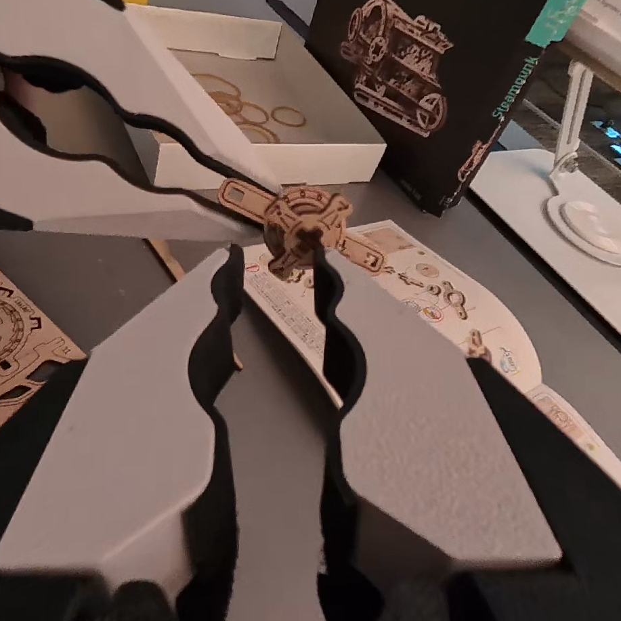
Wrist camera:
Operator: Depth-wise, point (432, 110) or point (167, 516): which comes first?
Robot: point (167, 516)
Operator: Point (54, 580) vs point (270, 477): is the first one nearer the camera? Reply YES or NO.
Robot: YES.
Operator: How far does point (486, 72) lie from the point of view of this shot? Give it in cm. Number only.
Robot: 33.8
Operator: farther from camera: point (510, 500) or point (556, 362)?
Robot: point (556, 362)
